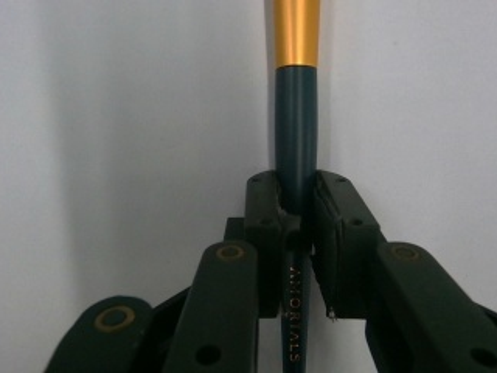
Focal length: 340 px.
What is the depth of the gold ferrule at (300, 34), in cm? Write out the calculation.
Actual span ≈ 1.0 cm
Edge pixels: (275, 34), (317, 34)
Span in pixels = 317 - 275 = 42 px
Depth = focal length · actual span / span in pixels = 340 · 1.0 / 42 = 8.1 cm
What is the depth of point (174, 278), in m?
0.110
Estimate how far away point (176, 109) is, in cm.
10.7
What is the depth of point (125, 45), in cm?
10.5
